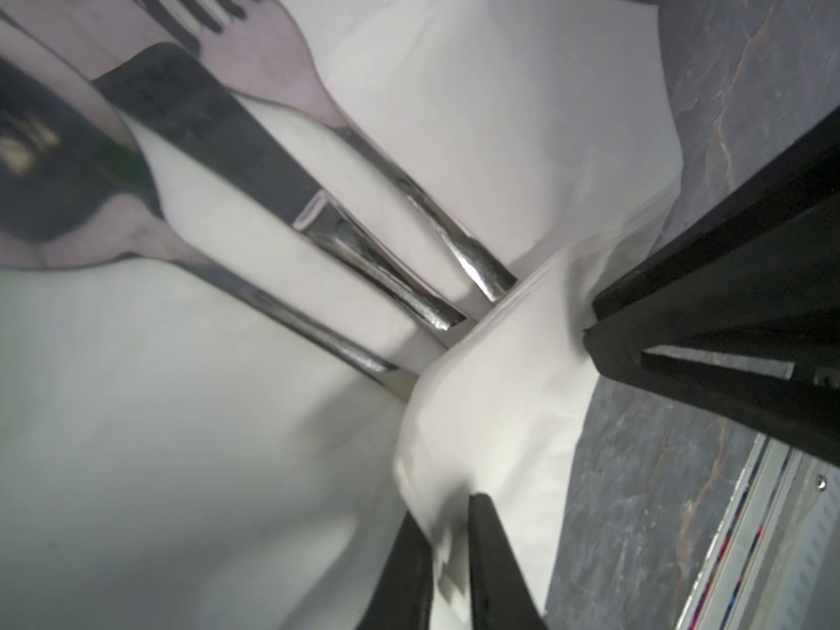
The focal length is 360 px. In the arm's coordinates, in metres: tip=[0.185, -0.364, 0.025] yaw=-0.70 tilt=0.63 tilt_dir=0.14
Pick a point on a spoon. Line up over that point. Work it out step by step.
Spoon: pixel (41, 191)
Where the gripper would land: (425, 503)
Gap right in the image ≈ -0.076 m
Gap up in the image ≈ 0.071 m
Image right, in the arm's axes = (cos(yaw), sin(yaw)) = (cos(-0.70), sin(-0.70)) = (0.765, -0.644)
Image up, in the arm's axes = (-sin(yaw), cos(yaw)) = (0.644, 0.765)
Move = gap right * image right + gap up * image up = -0.076 * (0.765, -0.644) + 0.071 * (0.644, 0.765) = (-0.012, 0.103) m
New position = tip + move = (0.185, -0.364) + (-0.012, 0.103) = (0.173, -0.261) m
Length of the move = sqrt((-0.012)^2 + 0.103^2) = 0.104 m
Lined up already (within 0.02 m)? 0.104 >= 0.02, so no
